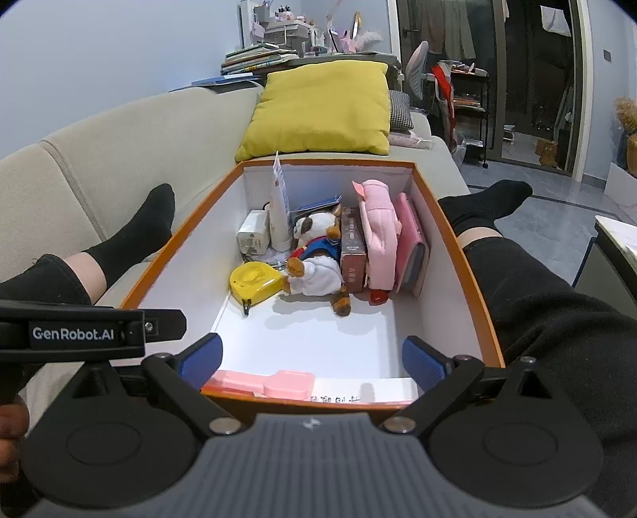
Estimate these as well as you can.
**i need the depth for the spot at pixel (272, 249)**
about 15.4 in

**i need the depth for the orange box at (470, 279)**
about 8.2 in

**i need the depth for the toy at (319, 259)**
about 12.6 in

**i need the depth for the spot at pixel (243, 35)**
about 45.4 in

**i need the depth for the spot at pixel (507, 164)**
about 95.3 in

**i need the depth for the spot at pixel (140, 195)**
about 21.4 in

